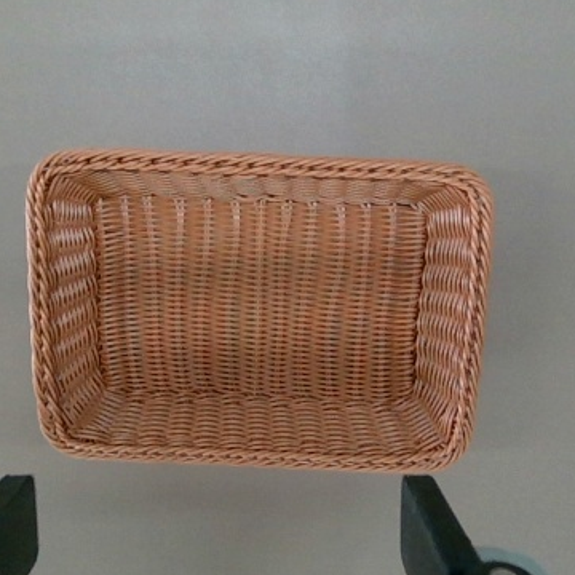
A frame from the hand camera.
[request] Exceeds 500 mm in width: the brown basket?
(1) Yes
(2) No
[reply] 2
